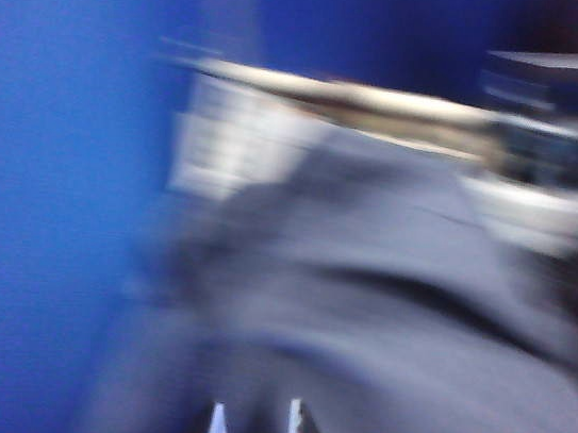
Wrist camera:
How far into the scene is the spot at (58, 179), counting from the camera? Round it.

0.26 meters

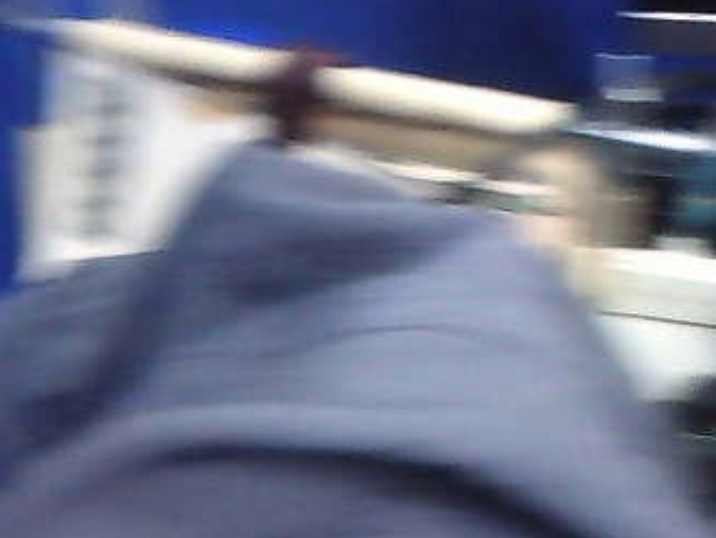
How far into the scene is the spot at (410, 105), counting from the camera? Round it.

0.31 meters

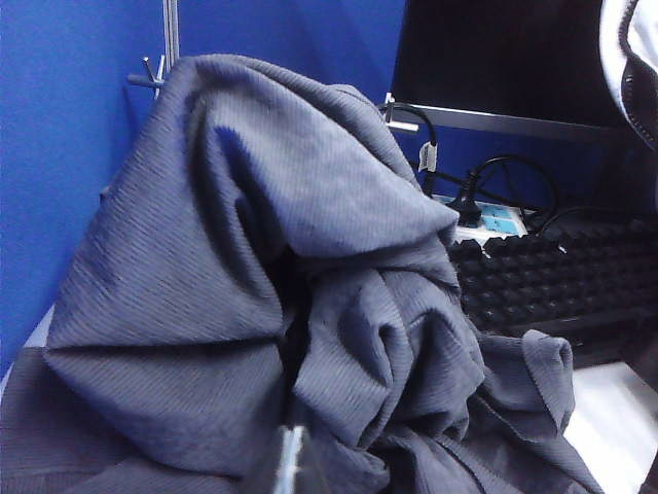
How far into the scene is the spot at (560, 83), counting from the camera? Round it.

0.42 meters

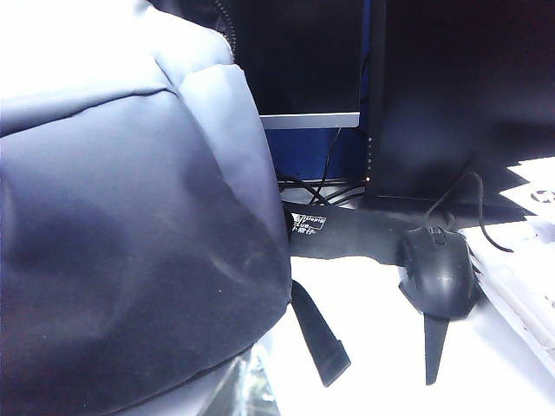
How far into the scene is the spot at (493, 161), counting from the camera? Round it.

0.46 meters

